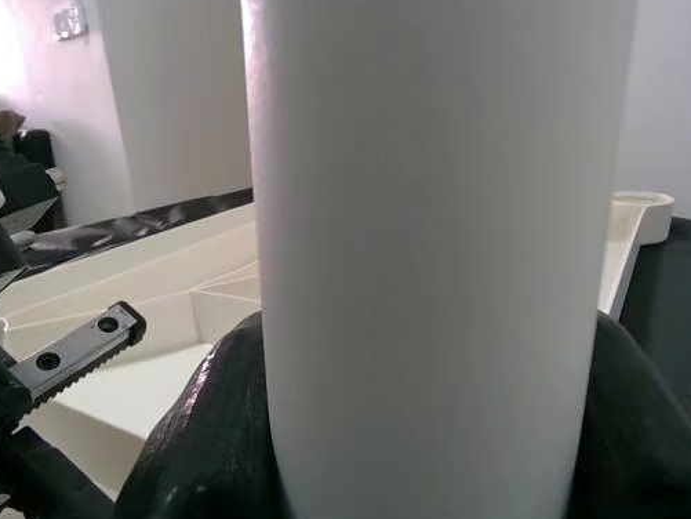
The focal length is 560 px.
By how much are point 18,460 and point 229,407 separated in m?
0.12

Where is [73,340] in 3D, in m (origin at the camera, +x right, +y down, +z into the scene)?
(-0.077, 0.023, 0.158)

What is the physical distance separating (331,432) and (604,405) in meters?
0.03

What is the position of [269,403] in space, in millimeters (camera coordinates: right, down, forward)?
(-9, 16, 63)

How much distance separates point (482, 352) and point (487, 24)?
3.5 centimetres

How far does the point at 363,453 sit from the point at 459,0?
4.8 cm

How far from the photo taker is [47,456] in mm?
150

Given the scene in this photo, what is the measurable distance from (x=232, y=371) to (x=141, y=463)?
0.01 metres

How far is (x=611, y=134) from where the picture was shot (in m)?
0.06

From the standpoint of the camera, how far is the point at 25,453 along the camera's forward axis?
147 mm

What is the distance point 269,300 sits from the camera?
6.1cm

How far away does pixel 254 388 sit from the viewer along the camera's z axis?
0.207ft

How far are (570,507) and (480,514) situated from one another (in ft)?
0.04

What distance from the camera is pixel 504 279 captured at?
0.06 metres

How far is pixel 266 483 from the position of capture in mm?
60

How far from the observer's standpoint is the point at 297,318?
57 millimetres

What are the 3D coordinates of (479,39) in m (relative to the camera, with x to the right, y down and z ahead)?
(0.015, -0.024, 0.060)

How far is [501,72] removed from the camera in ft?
0.20
